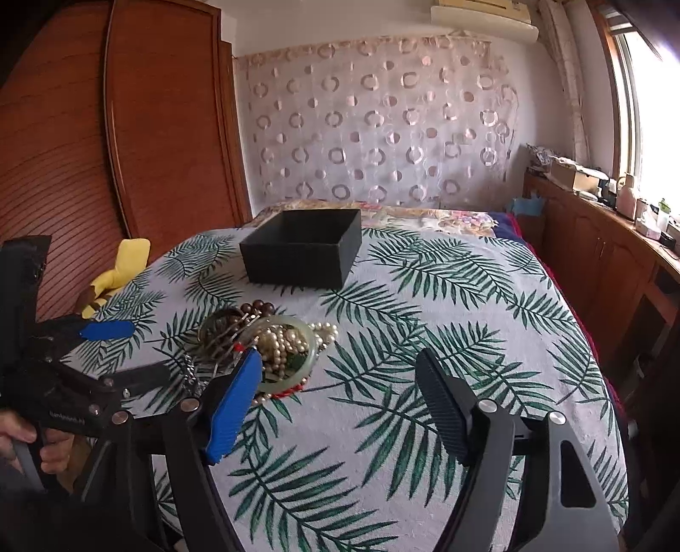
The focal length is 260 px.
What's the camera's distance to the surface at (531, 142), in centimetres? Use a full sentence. Seen from the camera, the surface at (531, 142) lies at a depth of 145.0 cm.
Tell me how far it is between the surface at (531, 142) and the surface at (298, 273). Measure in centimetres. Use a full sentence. The surface at (531, 142) and the surface at (298, 273) sit about 229.3 cm from each other.
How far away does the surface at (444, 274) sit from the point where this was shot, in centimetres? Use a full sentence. The surface at (444, 274) has a depth from the camera of 31.0 cm.
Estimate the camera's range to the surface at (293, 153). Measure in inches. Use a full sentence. The surface at (293, 153) appears at a camera distance of 80.4 in.
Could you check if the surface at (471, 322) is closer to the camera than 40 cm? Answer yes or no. yes
